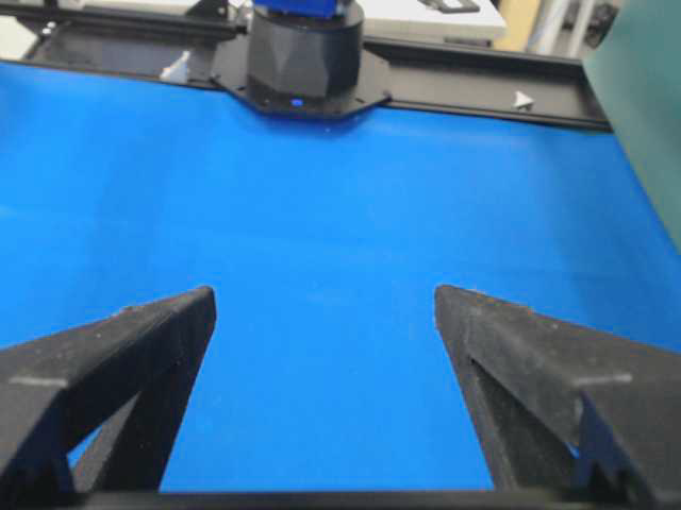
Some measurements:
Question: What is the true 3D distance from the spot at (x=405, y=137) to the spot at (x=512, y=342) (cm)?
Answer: 63.3 cm

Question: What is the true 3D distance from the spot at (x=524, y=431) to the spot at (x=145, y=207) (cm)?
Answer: 50.3 cm

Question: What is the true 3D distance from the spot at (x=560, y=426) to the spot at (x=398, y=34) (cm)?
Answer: 106.4 cm

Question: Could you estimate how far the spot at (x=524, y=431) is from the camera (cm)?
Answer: 12.3 cm

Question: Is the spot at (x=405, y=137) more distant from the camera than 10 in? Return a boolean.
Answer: true

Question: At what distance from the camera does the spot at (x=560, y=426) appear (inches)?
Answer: 3.7 in

